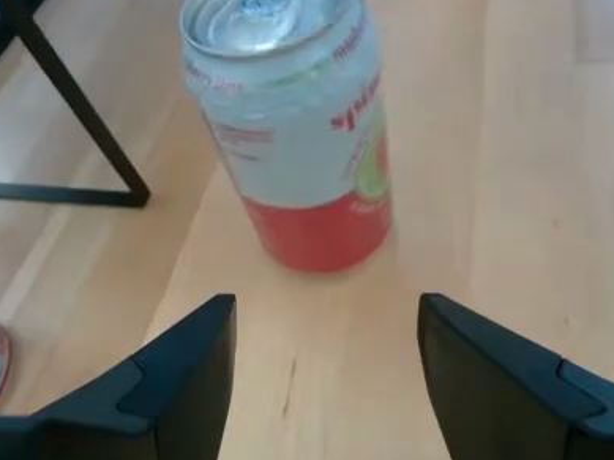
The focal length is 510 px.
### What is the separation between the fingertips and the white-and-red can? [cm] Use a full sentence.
From the end effector fingertips to the white-and-red can it is 6.5 centimeters.

